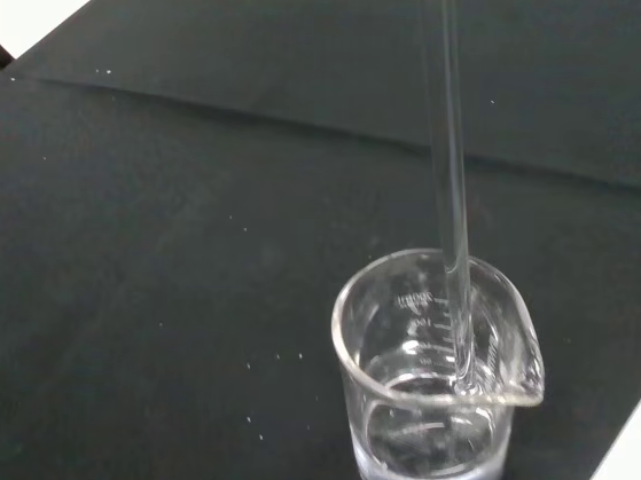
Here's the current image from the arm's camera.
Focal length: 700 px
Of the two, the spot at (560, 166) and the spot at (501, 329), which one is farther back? the spot at (560, 166)
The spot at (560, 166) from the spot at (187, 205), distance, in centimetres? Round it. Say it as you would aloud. twenty-three centimetres
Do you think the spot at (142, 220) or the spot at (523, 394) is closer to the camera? the spot at (523, 394)
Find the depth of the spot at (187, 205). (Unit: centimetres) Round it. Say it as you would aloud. forty-four centimetres
